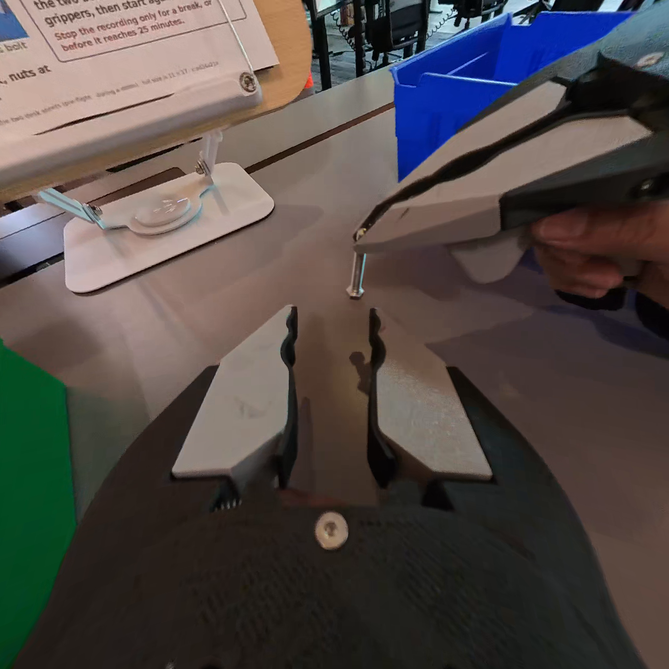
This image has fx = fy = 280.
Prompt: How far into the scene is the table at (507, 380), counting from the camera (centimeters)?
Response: 17.9 cm

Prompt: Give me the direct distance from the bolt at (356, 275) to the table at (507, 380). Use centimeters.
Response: 11.7 cm

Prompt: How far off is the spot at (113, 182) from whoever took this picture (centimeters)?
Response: 40.8 cm

